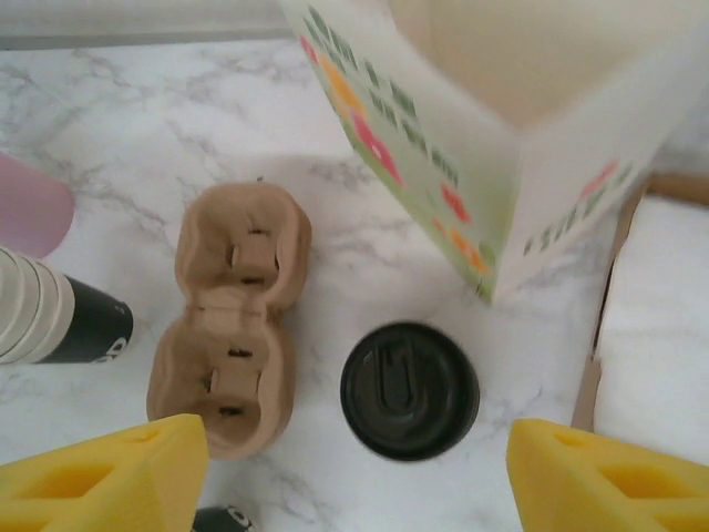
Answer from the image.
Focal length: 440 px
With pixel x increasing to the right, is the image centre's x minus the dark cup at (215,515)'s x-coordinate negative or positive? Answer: Positive.
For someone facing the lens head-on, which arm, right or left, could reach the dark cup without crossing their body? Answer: Right.
